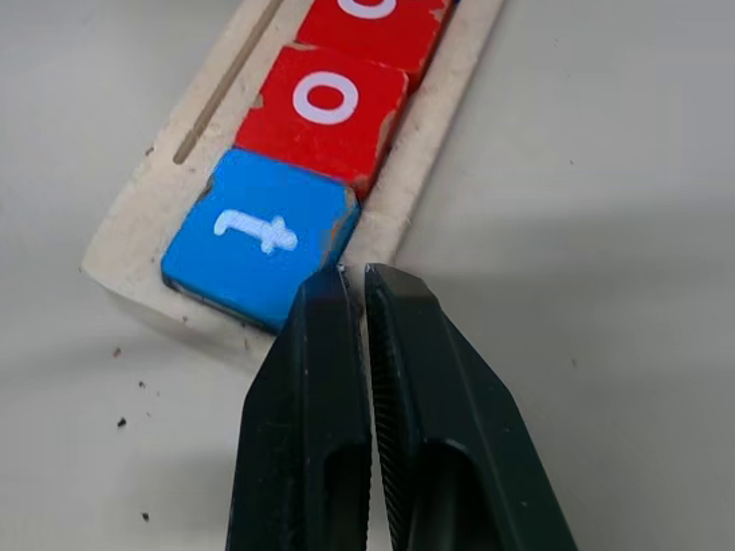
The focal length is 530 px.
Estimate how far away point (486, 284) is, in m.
0.117
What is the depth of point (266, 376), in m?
0.070
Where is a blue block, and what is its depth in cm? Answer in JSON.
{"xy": [272, 221], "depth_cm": 10.7}
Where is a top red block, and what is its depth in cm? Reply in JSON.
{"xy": [380, 11], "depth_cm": 12.5}
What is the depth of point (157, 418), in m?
0.115
